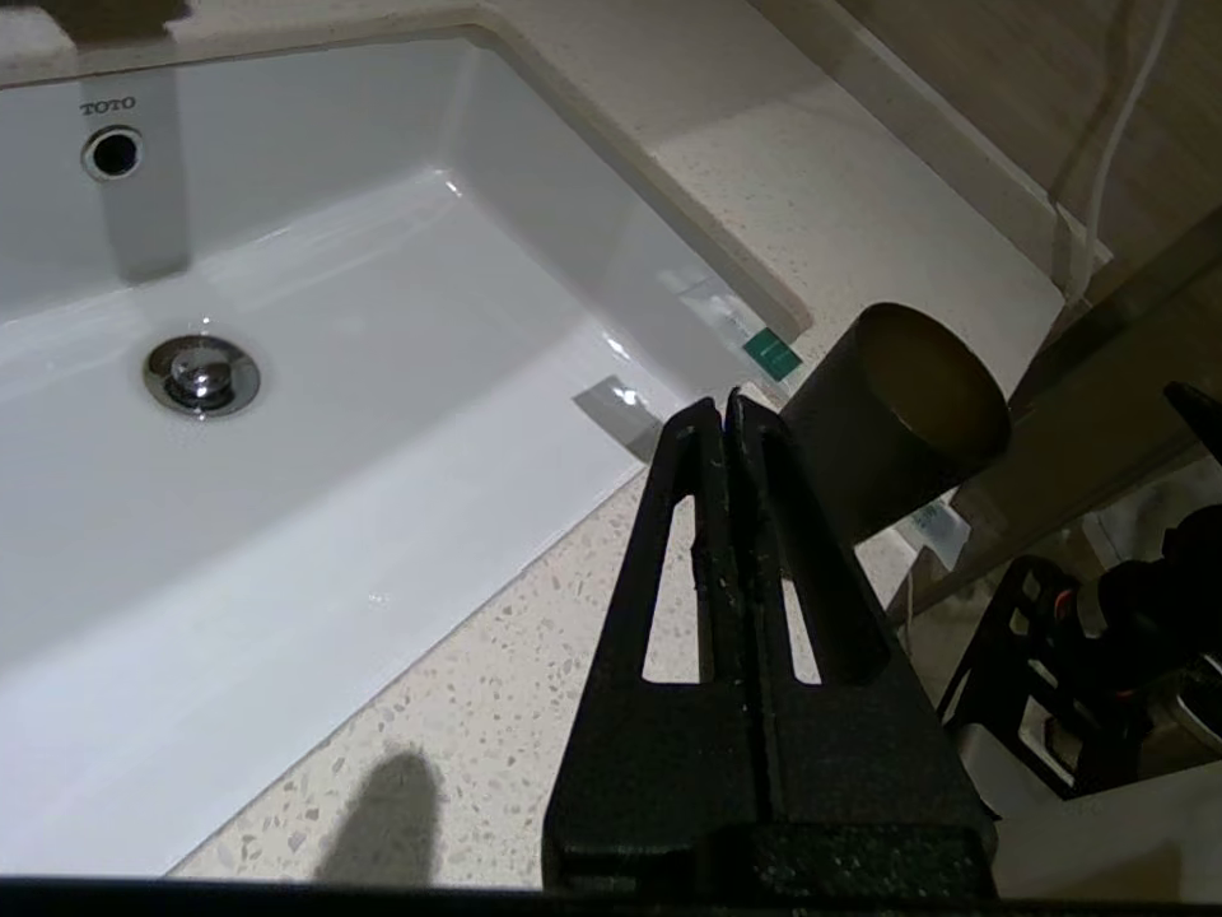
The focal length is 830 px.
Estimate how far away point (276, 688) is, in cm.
39.2
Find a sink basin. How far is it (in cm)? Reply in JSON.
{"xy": [148, 581], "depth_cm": 39.2}
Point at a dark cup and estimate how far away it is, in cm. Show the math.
Location: (894, 415)
Opposite edges: (844, 334), (938, 494)
Size in the image = √((938 - 844)² + (494 - 334)²) = 186 px
Actual size ≈ 7.1 cm
Distance from the camera = focal length × actual size / size in the image = 830 × 7.1 / 186 = 31.7 cm
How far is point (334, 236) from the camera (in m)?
0.553
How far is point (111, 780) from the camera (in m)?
0.340
